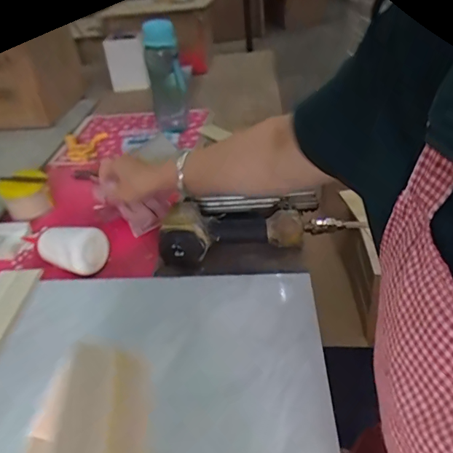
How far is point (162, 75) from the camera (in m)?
0.91
